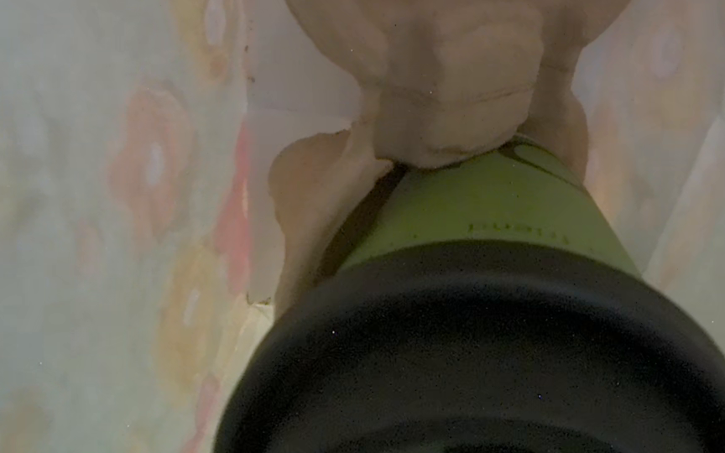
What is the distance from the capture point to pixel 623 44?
0.161 m

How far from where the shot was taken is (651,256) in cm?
19.5

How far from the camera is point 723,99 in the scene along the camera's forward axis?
6.49 inches

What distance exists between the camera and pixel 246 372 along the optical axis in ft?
0.256

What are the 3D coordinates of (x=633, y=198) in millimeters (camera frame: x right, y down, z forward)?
(96, -9, 185)

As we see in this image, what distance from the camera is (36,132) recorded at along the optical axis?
19.6 cm

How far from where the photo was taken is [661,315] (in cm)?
6.3

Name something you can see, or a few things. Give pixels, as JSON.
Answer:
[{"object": "pulp carrier", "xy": [461, 64]}, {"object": "takeout coffee", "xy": [480, 229]}]

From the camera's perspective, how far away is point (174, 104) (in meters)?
0.186

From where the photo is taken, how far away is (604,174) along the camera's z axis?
0.182 m
